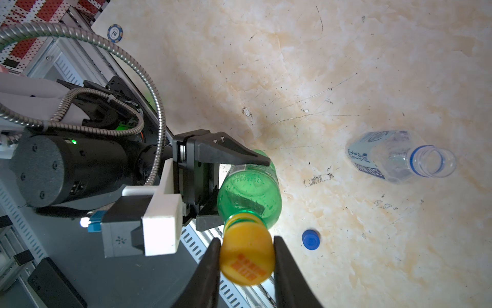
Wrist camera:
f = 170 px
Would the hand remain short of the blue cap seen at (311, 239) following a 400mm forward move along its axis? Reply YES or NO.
NO
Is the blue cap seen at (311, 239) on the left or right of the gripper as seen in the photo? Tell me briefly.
Right, that's it.
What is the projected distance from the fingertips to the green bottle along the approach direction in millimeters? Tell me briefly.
53mm or so.
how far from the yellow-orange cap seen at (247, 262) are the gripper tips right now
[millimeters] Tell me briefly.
I estimate 15mm.
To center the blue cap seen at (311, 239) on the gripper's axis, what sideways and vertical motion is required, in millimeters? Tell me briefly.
It's 121mm right and 203mm down.
